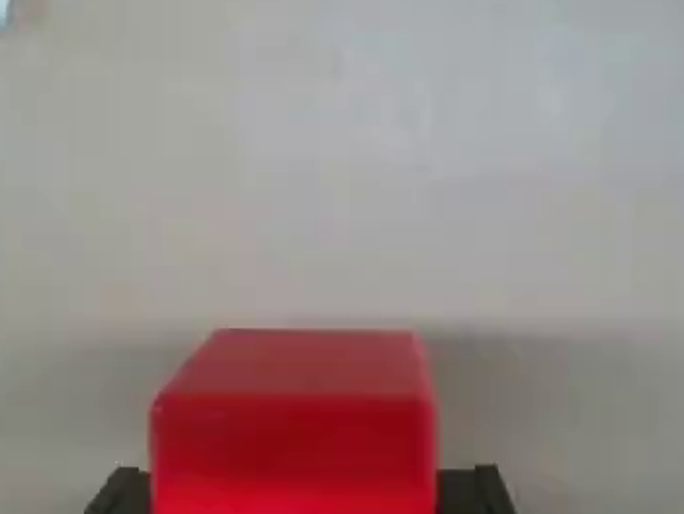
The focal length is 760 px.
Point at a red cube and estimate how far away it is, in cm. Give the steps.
Position in the image: (292, 436)
Endpoints: (155, 495), (434, 495)
Apparent size = 434 − 155 = 279 px
True size ≈ 4.3 cm
Distance = focal length × true size ÷ apparent size = 760 × 4.3 ÷ 279 = 11.7 cm
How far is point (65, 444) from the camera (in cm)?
22.6
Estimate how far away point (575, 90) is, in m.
0.21
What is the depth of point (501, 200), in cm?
21.4
